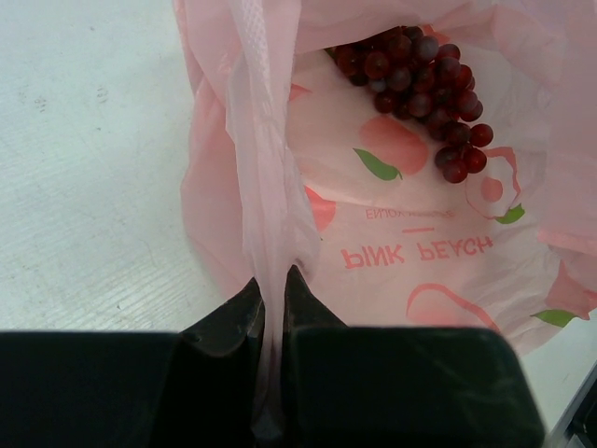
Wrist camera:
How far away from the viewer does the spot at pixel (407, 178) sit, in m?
Around 0.31 meters.
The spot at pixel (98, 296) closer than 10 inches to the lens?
Yes.
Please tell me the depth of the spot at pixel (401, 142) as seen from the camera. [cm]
Around 31 centimeters.
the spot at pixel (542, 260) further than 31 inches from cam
No.
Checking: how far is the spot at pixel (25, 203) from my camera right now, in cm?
Around 21 centimeters.
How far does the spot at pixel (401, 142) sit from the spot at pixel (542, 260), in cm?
Around 17 centimeters.
